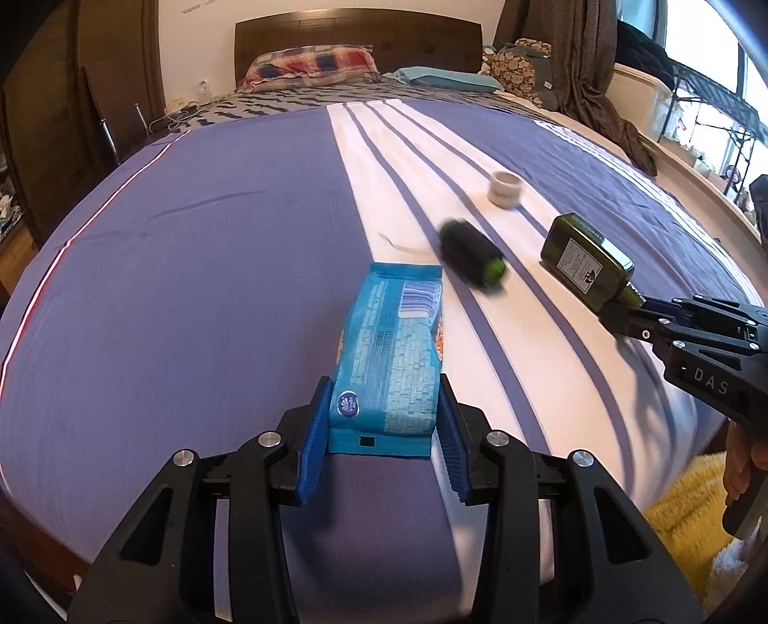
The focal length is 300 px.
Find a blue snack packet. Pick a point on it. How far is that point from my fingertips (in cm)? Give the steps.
Where the fingertips would meet: at (384, 387), depth ≈ 13.1 cm
Blue snack packet: at (391, 346), depth ≈ 11.6 cm
Ahead = object depth - fingertip depth = 11.6 - 13.1 = -1.5 cm
Right of the fingertips ≈ 0.3 cm
Down from the fingertips ≈ -2.1 cm
Straight-line distance = √(ahead² + right² + down²) = √((-1.5)² + 0.3² + (-2.1)²) = 2.6 cm
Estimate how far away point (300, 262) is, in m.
0.19
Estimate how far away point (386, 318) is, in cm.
12.5
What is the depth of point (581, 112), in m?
0.93
